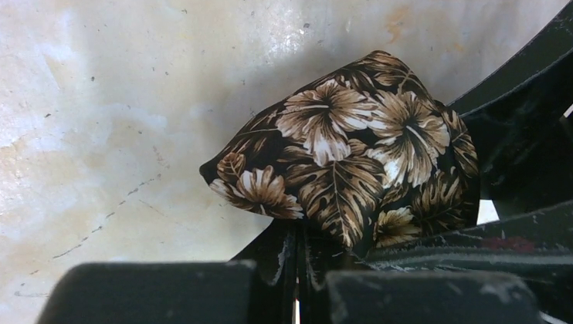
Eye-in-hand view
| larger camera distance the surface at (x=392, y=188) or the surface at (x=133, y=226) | The surface at (x=133, y=226) |
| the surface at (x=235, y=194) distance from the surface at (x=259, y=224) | 4.6 cm |
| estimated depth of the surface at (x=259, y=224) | 15.1 cm |
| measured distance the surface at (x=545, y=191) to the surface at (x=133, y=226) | 16.1 cm |
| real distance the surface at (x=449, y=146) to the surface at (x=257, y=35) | 7.7 cm |
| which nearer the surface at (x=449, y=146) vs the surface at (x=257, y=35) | The surface at (x=449, y=146) |
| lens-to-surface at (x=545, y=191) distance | 12.5 cm |
